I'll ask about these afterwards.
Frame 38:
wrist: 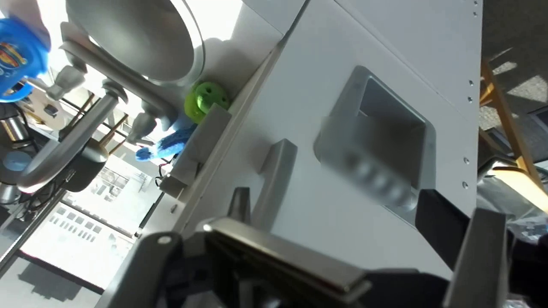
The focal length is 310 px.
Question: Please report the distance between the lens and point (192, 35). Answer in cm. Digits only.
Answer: 29.3

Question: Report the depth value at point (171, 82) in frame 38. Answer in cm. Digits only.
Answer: 36.5

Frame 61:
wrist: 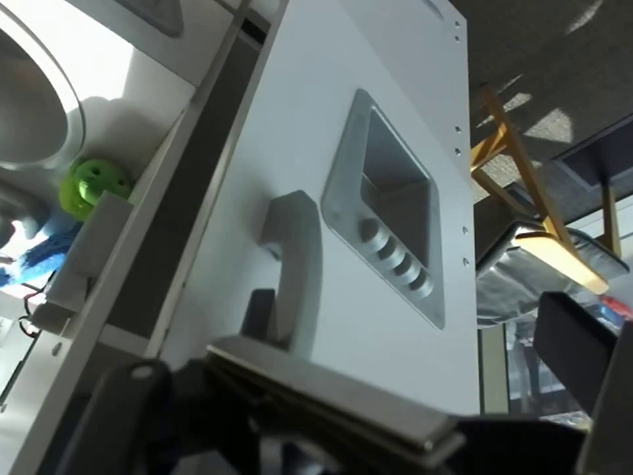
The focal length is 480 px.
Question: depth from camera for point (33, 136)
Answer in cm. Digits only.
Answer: 36.1

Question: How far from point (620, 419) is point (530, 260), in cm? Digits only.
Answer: 164.6

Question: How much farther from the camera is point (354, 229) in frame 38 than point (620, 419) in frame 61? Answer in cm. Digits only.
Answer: 15.7

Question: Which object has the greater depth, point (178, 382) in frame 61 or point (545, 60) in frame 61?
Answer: point (545, 60) in frame 61

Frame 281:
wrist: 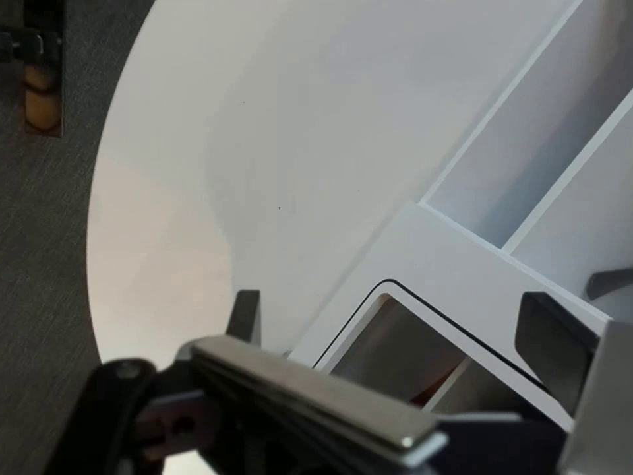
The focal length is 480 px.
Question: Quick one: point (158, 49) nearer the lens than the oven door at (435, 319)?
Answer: No

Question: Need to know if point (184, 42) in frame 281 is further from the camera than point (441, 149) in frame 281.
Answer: No

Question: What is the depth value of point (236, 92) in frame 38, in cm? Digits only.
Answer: 33.6

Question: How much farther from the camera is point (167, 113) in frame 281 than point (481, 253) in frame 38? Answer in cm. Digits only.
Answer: 31.4

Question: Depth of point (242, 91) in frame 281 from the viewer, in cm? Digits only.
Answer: 40.9

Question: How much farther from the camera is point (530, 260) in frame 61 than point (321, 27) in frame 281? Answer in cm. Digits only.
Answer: 118.0

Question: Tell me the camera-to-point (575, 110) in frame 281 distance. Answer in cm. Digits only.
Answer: 42.4

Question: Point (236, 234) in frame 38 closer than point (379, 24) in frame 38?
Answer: Yes

